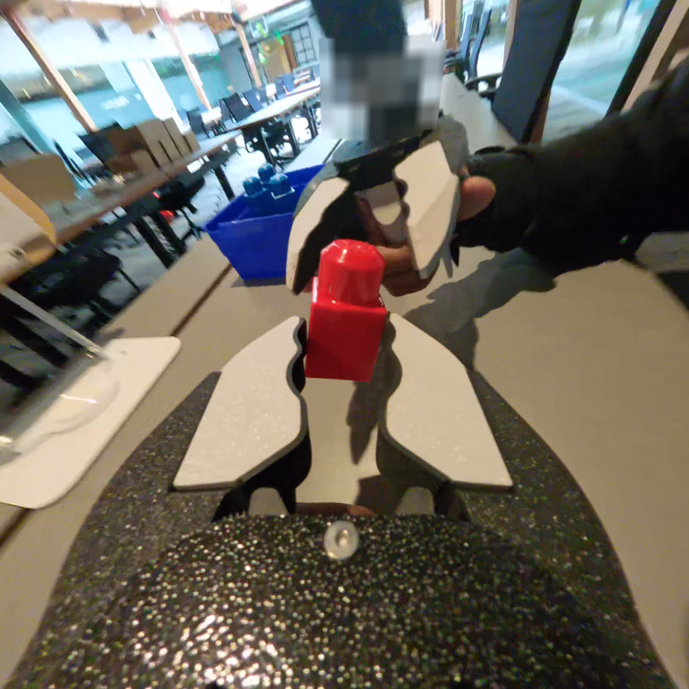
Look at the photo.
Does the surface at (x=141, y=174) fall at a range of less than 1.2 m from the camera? No.
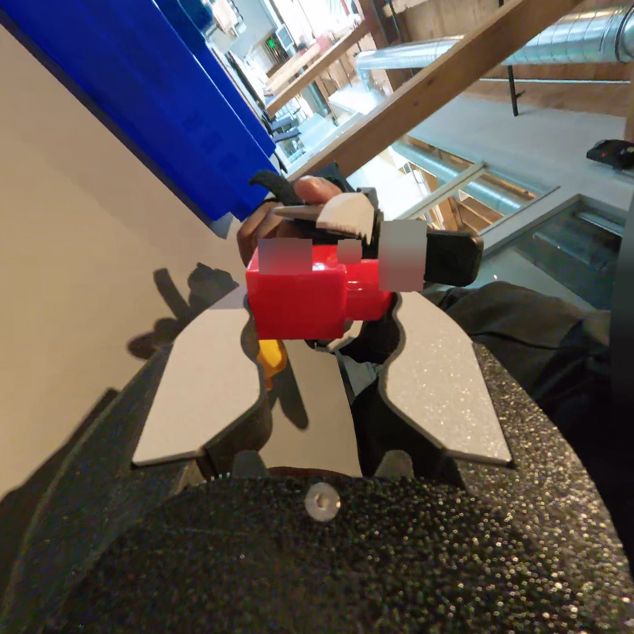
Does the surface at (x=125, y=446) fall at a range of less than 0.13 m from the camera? Yes.
